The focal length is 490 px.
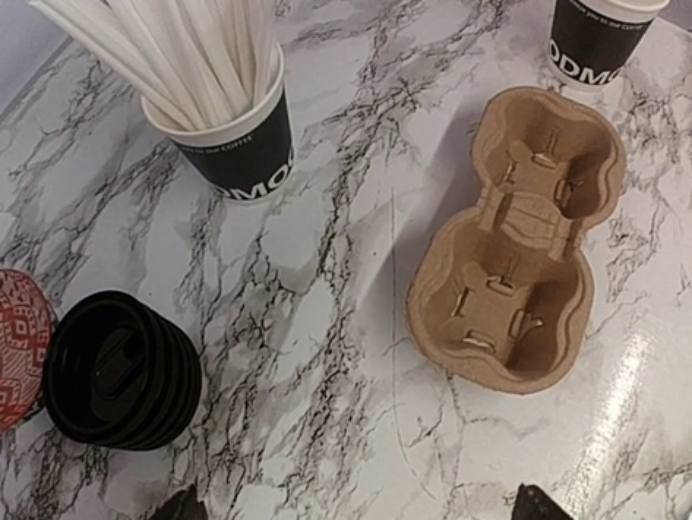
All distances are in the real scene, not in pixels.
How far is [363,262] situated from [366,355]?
0.06 m

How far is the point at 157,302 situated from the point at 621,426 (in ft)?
1.08

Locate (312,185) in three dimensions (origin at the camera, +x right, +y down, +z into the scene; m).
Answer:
(-0.025, -0.055, 0.359)

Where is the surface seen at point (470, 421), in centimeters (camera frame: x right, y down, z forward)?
(7.7, 10.0, 28.9)

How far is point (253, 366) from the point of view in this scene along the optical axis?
31.4 centimetres

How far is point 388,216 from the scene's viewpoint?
34.5 centimetres

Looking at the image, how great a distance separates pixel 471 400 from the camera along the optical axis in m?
0.29

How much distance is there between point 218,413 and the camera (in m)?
0.30

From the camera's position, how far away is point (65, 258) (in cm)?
35.8

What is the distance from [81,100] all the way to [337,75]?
254mm

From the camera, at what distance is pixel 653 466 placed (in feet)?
0.86

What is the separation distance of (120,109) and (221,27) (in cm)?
20.0

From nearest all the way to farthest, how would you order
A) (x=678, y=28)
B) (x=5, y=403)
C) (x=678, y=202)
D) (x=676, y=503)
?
(x=676, y=503), (x=5, y=403), (x=678, y=202), (x=678, y=28)

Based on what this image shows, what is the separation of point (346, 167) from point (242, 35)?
0.424 feet

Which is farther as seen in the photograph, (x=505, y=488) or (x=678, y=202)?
(x=678, y=202)

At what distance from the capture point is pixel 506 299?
12.30 inches

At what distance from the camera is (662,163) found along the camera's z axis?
0.34 m

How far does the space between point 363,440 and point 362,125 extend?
0.759ft

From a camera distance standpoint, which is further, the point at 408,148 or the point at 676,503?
the point at 408,148

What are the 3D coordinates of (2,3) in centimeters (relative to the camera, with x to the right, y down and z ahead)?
(-36.6, -27.1, 38.8)

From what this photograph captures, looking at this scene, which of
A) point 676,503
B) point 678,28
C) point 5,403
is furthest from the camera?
point 678,28

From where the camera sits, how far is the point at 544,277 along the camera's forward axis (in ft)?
0.99

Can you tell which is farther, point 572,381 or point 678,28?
point 678,28
